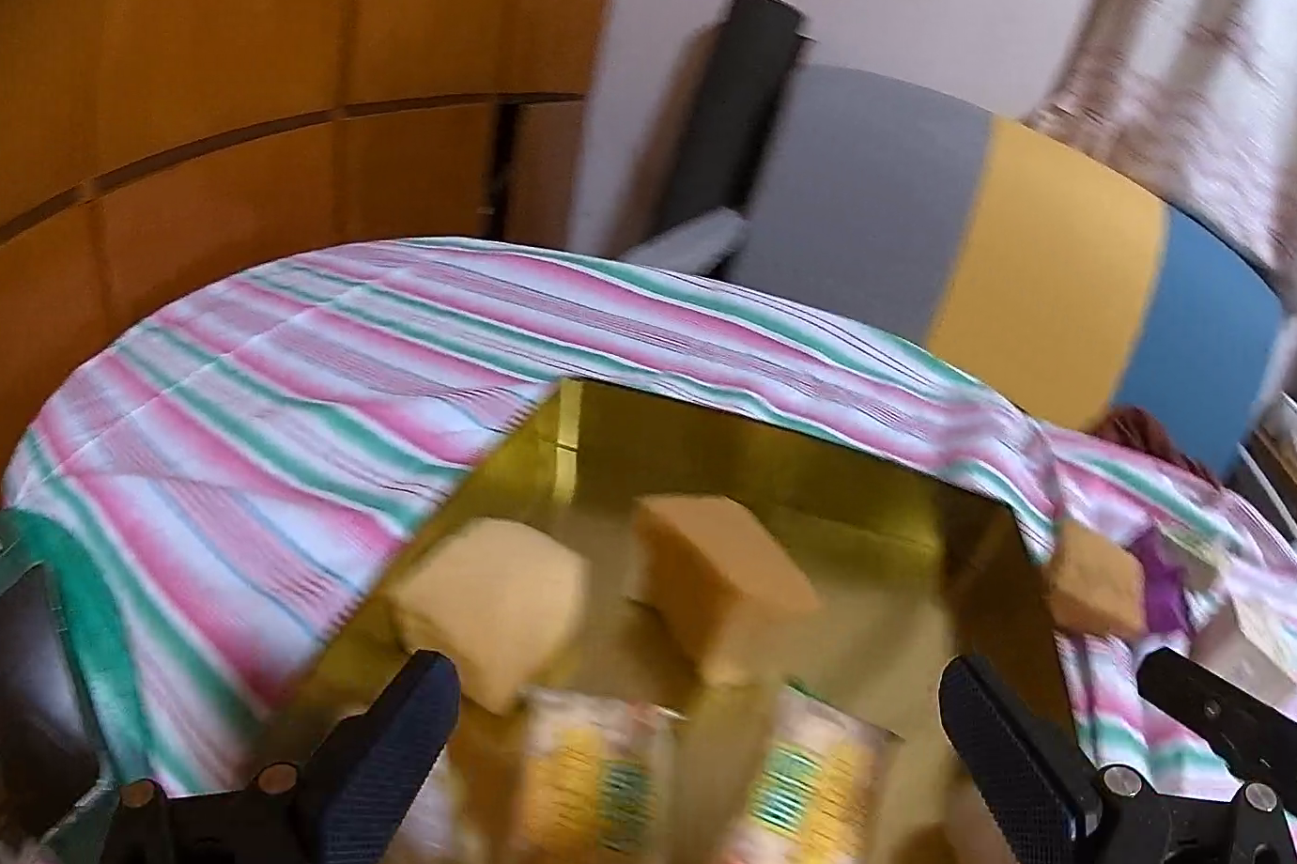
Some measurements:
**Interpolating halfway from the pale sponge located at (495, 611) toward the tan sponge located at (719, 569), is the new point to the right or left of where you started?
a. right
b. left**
a.

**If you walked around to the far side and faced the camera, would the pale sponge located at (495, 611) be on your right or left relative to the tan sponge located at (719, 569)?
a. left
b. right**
b.

